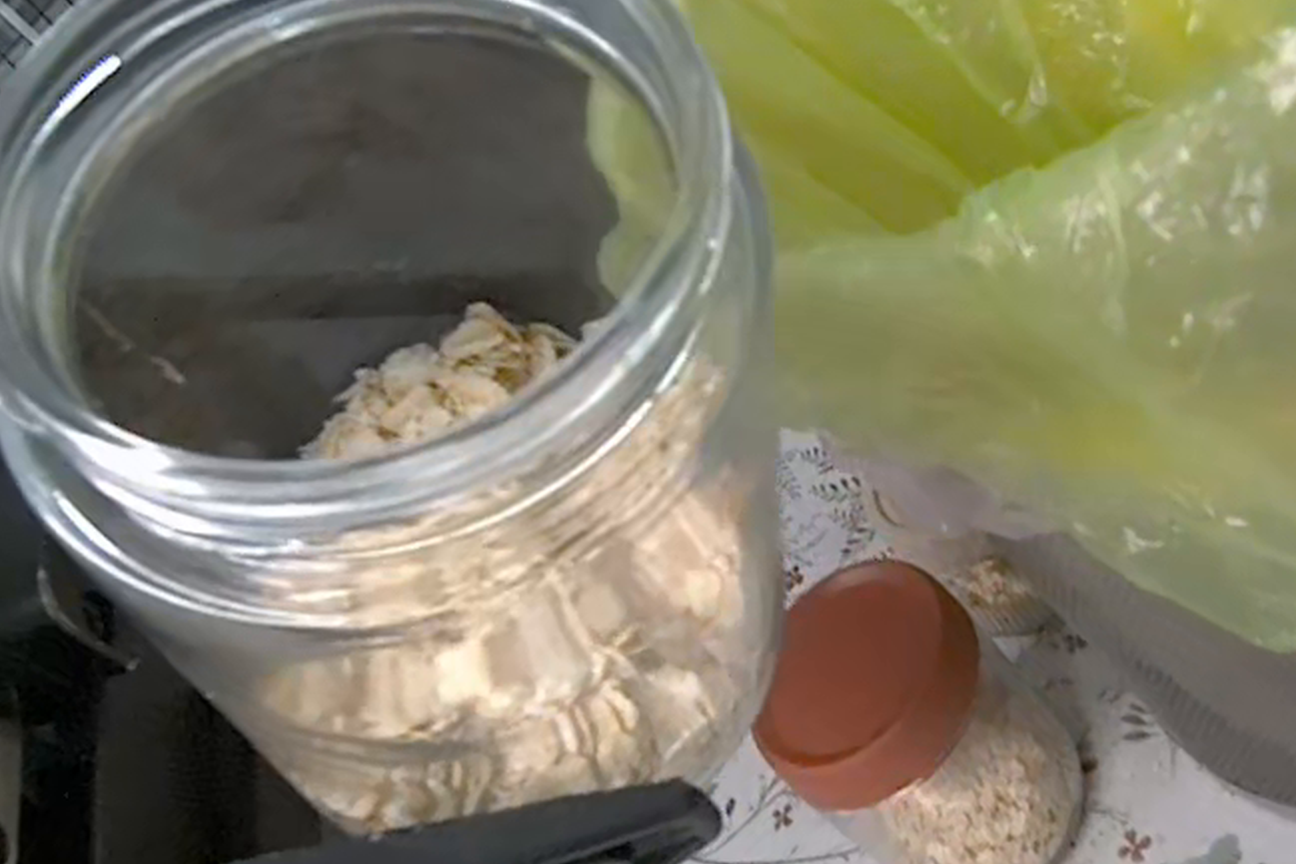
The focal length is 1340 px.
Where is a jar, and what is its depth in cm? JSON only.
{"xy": [292, 140], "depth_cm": 16.4}
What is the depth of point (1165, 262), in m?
0.219
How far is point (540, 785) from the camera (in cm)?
16.4
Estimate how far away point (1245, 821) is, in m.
0.467
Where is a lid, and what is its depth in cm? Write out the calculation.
Pixel: (877, 657)
Endpoints: (837, 811), (908, 565)
Apparent size = √((908 - 837)² + (811 - 565)²) = 256 px
Physical size ≈ 8.1 cm
Distance from the camera = focal length × physical size / apparent size = 1340 × 8.1 / 256 = 42.4 cm
